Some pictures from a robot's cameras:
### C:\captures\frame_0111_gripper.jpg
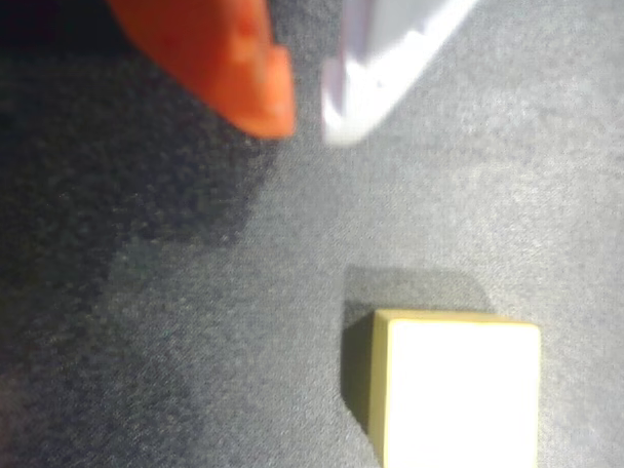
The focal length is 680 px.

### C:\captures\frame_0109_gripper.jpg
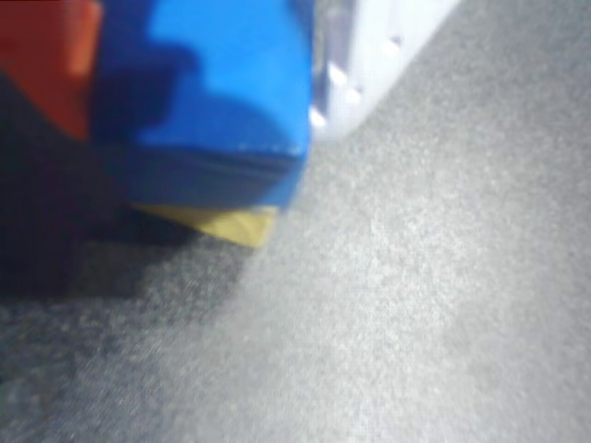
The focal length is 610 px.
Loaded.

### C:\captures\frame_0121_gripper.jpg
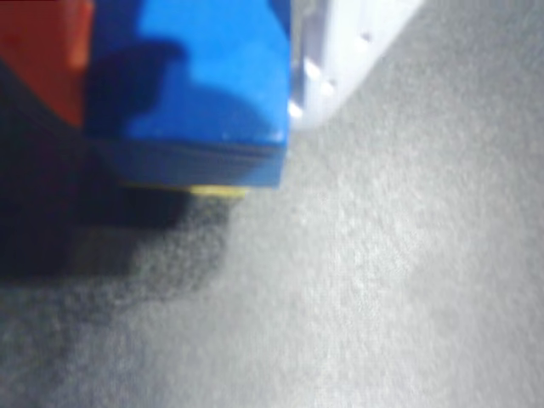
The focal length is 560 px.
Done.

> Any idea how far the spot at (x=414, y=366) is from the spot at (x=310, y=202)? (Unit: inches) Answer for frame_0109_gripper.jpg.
1.1
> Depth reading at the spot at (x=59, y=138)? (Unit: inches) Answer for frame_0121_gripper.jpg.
3.4
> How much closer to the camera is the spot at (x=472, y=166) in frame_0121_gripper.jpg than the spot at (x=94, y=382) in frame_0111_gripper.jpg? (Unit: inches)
1.0
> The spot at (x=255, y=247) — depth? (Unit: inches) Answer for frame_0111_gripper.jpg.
4.9
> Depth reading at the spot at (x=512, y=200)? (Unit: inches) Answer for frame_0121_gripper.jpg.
3.8
